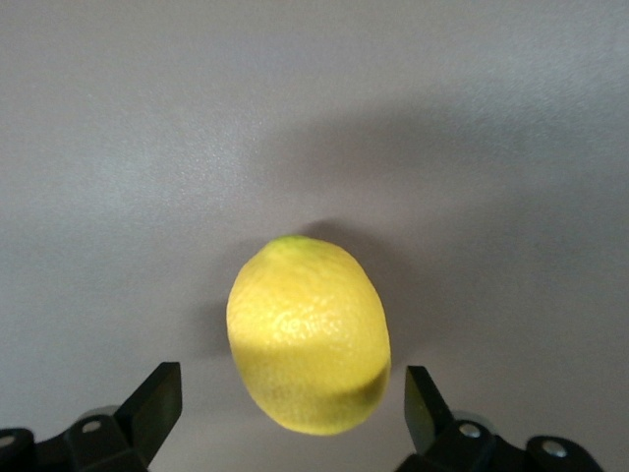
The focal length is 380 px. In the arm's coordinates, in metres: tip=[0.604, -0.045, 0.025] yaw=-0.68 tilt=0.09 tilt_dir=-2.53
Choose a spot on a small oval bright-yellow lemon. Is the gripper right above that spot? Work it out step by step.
Small oval bright-yellow lemon: pixel (310, 334)
Going straight down, the gripper lands at: (293, 384)
Error right in the picture ≈ 0.010 m
Error up in the picture ≈ 0.039 m
Picture right, in the arm's axes = (cos(yaw), sin(yaw)) = (cos(-0.68), sin(-0.68)) = (0.778, -0.629)
Picture up, in the arm's axes = (-sin(yaw), cos(yaw)) = (0.629, 0.778)
Move = error right × picture right + error up × picture up = 0.010 × (0.778, -0.629) + 0.039 × (0.629, 0.778) = (0.032, 0.024) m
New position = tip + move = (0.604, -0.045) + (0.032, 0.024) = (0.636, -0.021) m
Distance to move = √(0.032² + 0.024²) = 0.040 m
Lined up (within 0.02 m)? 0.040 ≥ 0.02, so no
